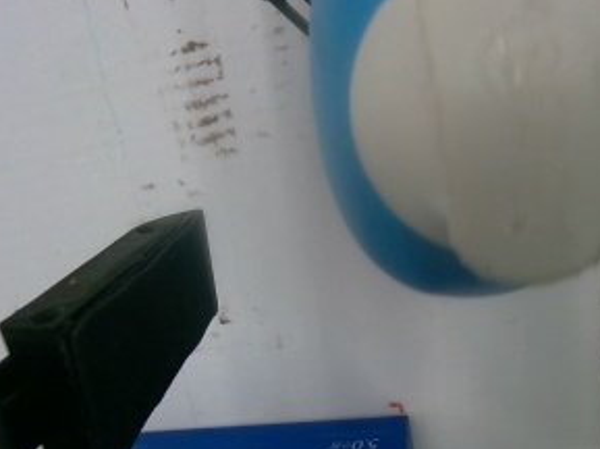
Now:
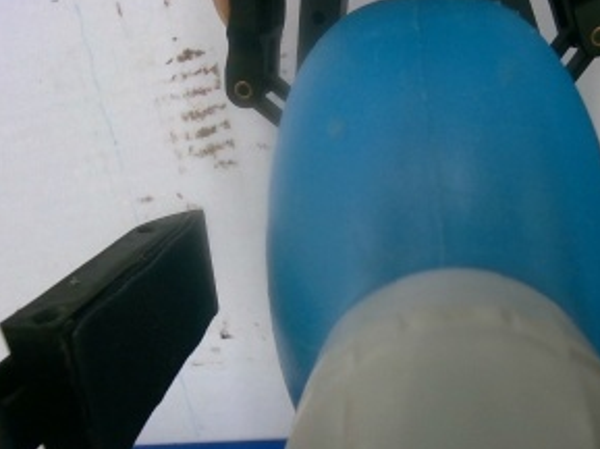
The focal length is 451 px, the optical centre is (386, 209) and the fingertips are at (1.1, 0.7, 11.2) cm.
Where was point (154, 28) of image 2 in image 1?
[159, 20]
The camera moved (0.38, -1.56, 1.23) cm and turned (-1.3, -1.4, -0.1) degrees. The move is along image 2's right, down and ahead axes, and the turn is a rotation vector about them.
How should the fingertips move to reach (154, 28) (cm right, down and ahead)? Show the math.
Match in image 1: (159, 20)
Lens distortion: small
Corrected for the turn = (159, 20) rotated by (1.3, 1.4, 0.1) degrees = (171, 10)
Parallax in y = 10 - 28 = -18 px
Pixels from centre = 10 - 209 = -199 px
Depth = (focal length * move down - pixels from centre * move ahead) / parallax = (451 * (-1.56) - (-199) * 1.23) / (-18) = (-703.56 - (-244.77)) / (-18) = -458.79 / (-18) = 25.5 cm
Right of the camera ≈ -13.2 cm
Down from the camera ≈ -10.4 cm
From the fingertips = (right, down, depth) - fingertips = (-13.2, -10.4, 25.5) - (1.1, 0.7, 11.2) = (-14.3, -11.1, 14.3) cm
Is that point where the fingertips would close? no
